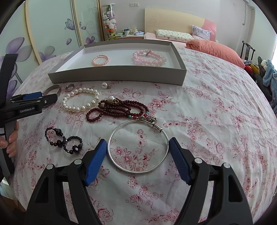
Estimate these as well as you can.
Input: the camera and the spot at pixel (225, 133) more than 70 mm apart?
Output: yep
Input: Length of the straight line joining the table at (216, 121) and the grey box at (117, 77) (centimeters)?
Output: 18.9 cm
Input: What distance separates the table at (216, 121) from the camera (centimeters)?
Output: 13.7 cm
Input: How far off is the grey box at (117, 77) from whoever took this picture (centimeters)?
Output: 19.1 cm
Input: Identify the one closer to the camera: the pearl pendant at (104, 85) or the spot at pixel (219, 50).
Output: the pearl pendant at (104, 85)
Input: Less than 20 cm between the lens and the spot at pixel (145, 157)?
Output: yep
